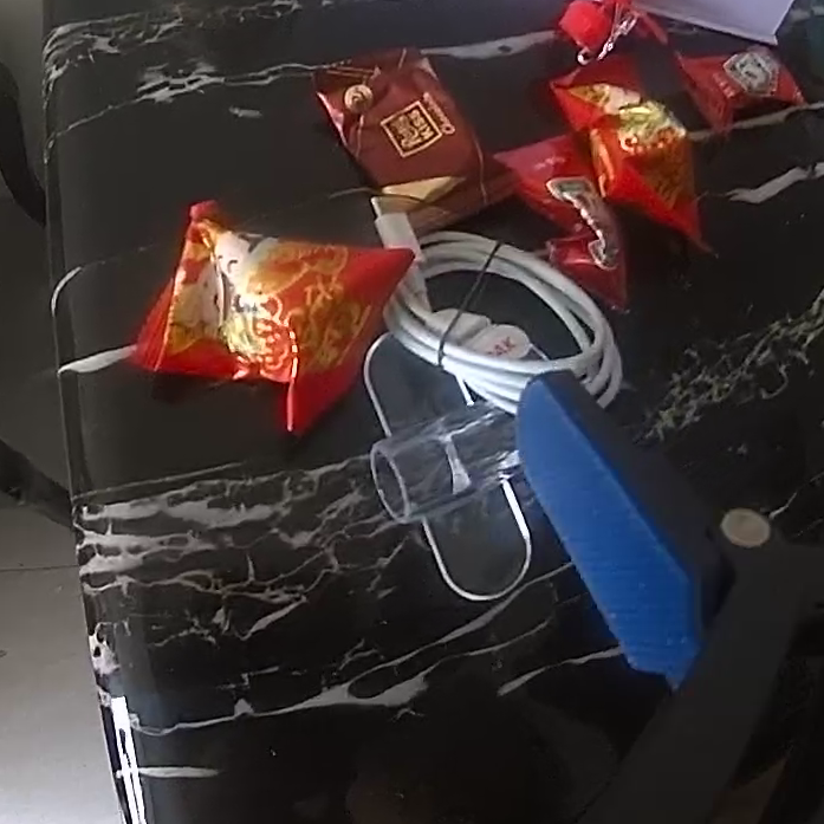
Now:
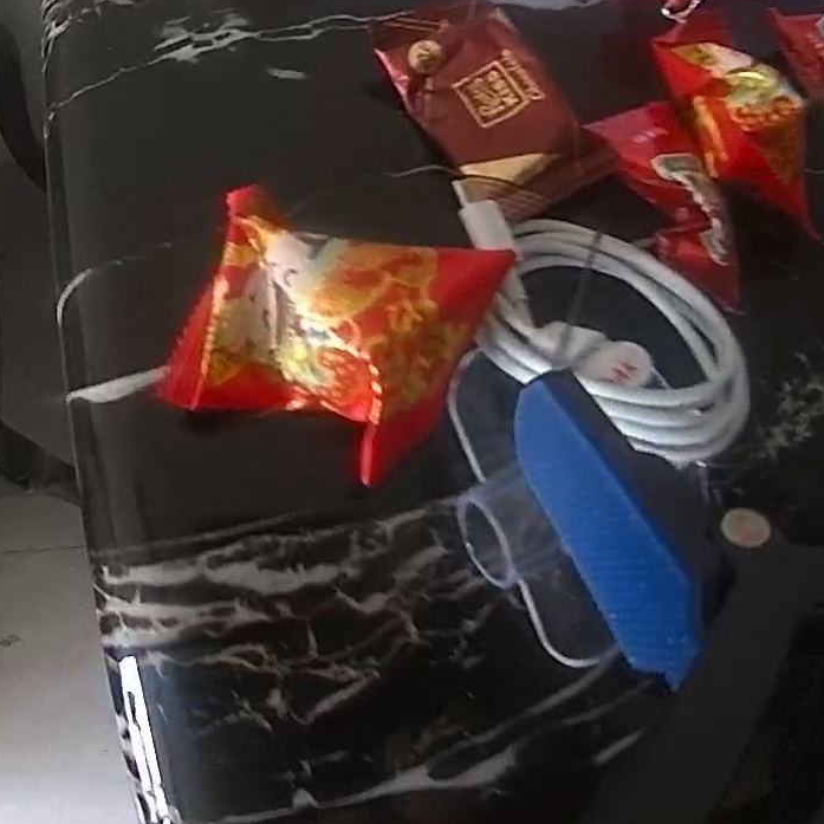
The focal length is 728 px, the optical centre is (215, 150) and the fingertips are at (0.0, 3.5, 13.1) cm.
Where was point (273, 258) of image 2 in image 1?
[220, 252]
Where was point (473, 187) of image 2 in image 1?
[389, 202]
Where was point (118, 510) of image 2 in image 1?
[96, 459]
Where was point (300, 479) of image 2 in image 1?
[243, 434]
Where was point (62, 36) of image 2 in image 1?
[60, 78]
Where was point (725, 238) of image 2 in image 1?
[610, 247]
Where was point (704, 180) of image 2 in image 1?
[593, 199]
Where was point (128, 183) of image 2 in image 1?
[112, 200]
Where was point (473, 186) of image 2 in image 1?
[389, 202]
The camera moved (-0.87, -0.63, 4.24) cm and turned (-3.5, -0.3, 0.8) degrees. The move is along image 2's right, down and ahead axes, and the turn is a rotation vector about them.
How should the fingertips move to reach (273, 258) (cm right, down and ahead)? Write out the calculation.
Same point in image 1: (220, 252)
Lens distortion: small
With the camera's turn undone = (220, 252) rotated by (3.5, 0.3, -0.8) degrees = (225, 207)
Parallax in y = 207 − 258 = -51 px
Pixels from centre = 207 − 150 = 57 px
Depth = (focal length × move down − pixels from centre × move ahead) ÷ parallax = (728 × (-0.63) − 57 × 4.24) ÷ (-51) = (-458.64 − 241.68) ÷ (-51) = -700.32 ÷ (-51) = 13.7 cm
Right of the camera = (x − centre x) × depth ÷ focal length = (273 − 215) × 13.7 ÷ 728 = 1.1 cm
Down from the camera = (y − centre y) × depth ÷ focal length = (258 − 150) × 13.7 ÷ 728 = 2.0 cm
From the fingertips = (right, down, depth) − fingertips = (1.1, 2.0, 13.7) − (0.0, 3.5, 13.1) = (1.1, -1.5, 0.6) cm
Would the fingertips close on that exact spot? maybe
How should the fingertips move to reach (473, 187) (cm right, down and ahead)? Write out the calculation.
Same point in image 1: (389, 202)
Lens distortion: too large to triangulate
Estimated depth ≈ 16.1 cm
Right of the camera ≈ 6.0 cm
Down from the camera ≈ 0.8 cm
From the fingertips = (right, down, depth) − fingertips = (6.0, 0.8, 16.1) − (0.0, 3.5, 13.1) = (6.0, -2.7, 3.0) cm
Would the fingertips close on that exact spot? no
